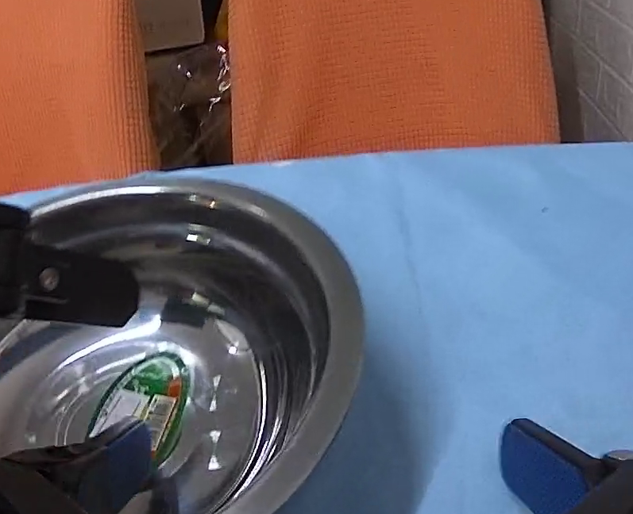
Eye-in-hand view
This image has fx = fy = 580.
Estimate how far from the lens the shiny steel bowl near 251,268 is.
about 17.6cm
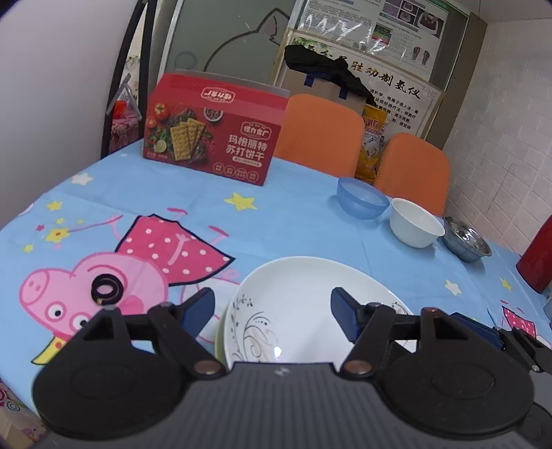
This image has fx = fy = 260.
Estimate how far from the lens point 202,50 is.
about 119.2cm
